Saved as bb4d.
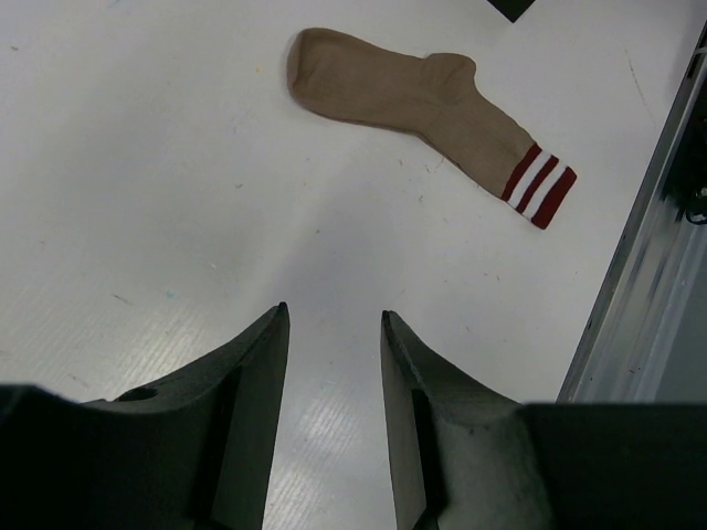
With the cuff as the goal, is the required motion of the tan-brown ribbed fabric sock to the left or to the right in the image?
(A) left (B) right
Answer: B
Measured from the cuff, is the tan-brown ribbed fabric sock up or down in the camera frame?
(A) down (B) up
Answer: B
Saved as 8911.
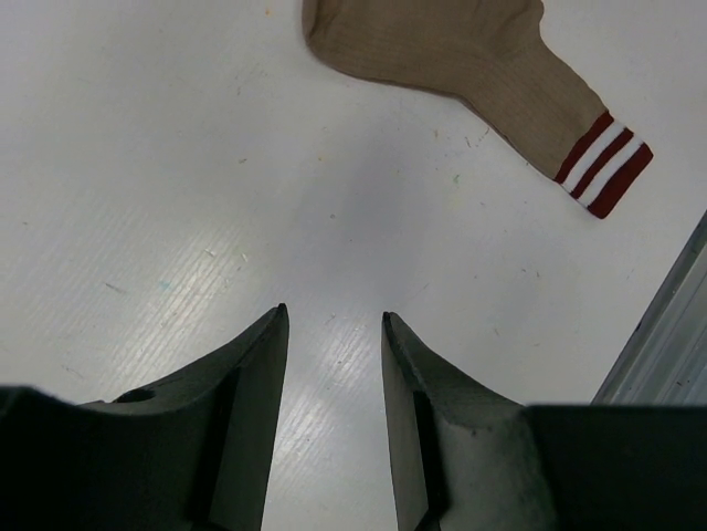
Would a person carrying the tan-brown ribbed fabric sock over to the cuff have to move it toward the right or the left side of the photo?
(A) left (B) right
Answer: B
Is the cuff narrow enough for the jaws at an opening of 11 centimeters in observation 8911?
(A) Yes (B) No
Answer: A
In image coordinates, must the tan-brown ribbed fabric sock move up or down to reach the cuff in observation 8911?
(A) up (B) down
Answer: B
